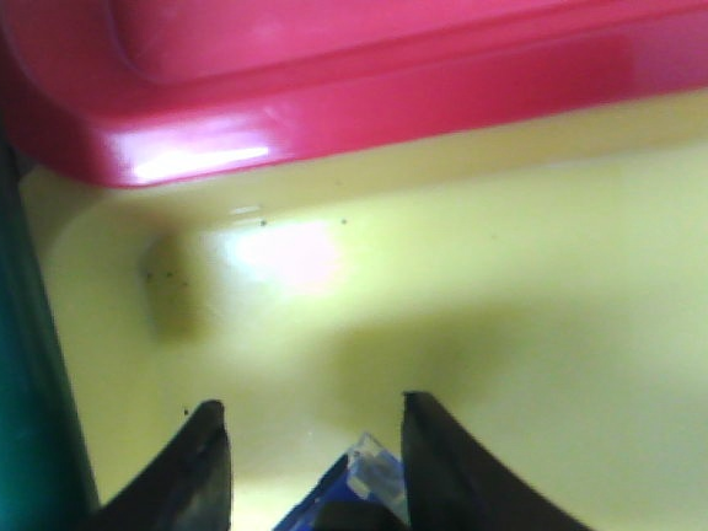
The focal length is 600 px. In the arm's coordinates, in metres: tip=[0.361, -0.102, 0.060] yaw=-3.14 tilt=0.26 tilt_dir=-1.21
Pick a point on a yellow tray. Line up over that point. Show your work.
Yellow tray: at (513, 271)
Spot straight below the gripper: (340, 378)
Offset right in the picture ≈ 0.044 m
Offset up in the picture ≈ 0.028 m
Picture right, in the arm's axes = (cos(yaw), sin(yaw)) = (cos(-3.14), sin(-3.14)) = (-1.000, -0.002)
Picture up, in the arm's axes = (-sin(yaw), cos(yaw)) = (0.002, -1.000)
Move = offset right × picture right + offset up × picture up = 0.044 × (-1.000, -0.002) + 0.028 × (0.002, -1.000) = (-0.044, -0.028) m
Goal = tip + move = (0.361, -0.102) + (-0.044, -0.028) = (0.317, -0.130) m
Distance to move = √((-0.044)² + (-0.028)²) = 0.052 m
Lined up to begin with (within 0.02 m)? 0.052 ≥ 0.02, so no
